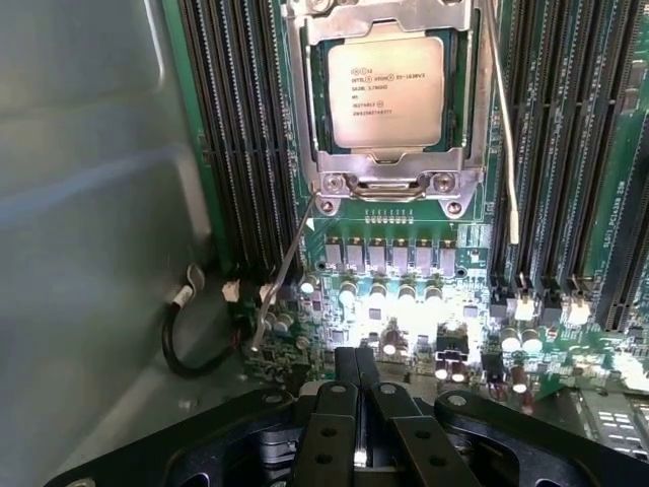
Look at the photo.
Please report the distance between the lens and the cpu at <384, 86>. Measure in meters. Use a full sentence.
The cpu at <384, 86> appears at a camera distance of 0.150 meters.
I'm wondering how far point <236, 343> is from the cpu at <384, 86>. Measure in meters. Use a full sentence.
The distance separating the cpu at <384, 86> and point <236, 343> is roughly 0.158 meters.
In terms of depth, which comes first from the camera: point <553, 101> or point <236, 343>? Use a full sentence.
Out of point <553, 101> and point <236, 343>, closest to the camera is point <553, 101>.
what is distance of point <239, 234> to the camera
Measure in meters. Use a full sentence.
The scene depth at point <239, 234> is 0.205 meters.
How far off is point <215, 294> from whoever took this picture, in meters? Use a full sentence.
From where the picture was taken, point <215, 294> is about 0.218 meters away.
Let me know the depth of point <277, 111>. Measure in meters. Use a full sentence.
Judging by eye, point <277, 111> is 0.168 meters from the camera.
